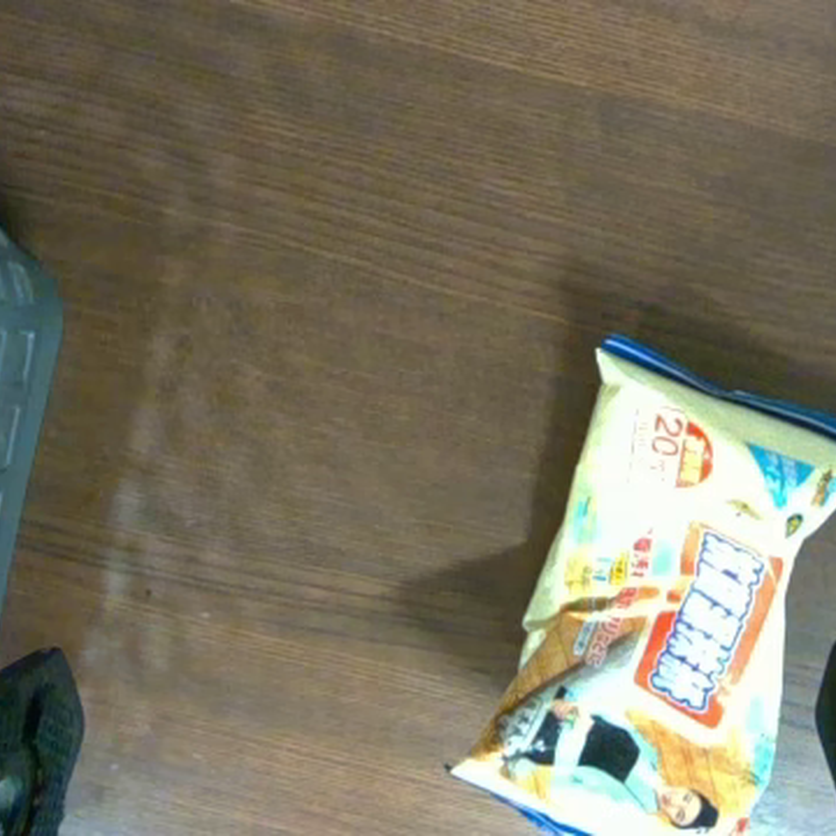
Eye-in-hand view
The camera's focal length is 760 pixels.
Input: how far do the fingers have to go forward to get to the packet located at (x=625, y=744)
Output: About 15.0 cm
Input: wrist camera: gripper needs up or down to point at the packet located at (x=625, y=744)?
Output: Down
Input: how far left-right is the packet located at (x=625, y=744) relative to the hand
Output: Right: 7.1 cm
